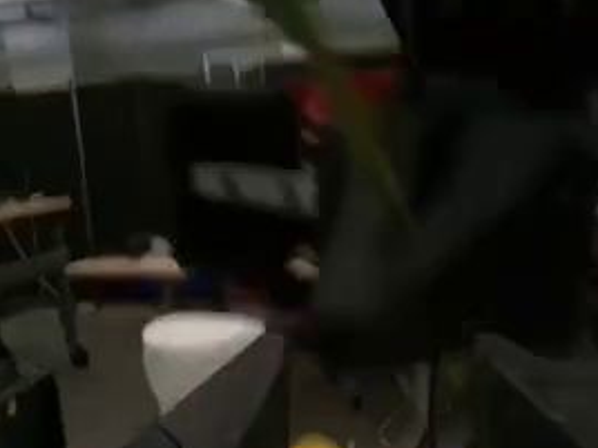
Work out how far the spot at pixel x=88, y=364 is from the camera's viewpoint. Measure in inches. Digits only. 158.5
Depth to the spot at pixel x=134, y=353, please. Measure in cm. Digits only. 412.0
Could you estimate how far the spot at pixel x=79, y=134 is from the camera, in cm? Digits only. 475.3
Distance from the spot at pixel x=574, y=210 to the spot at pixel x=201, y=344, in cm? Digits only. 230.0
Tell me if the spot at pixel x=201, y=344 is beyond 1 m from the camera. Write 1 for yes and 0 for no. 1
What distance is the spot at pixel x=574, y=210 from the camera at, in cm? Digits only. 15.8
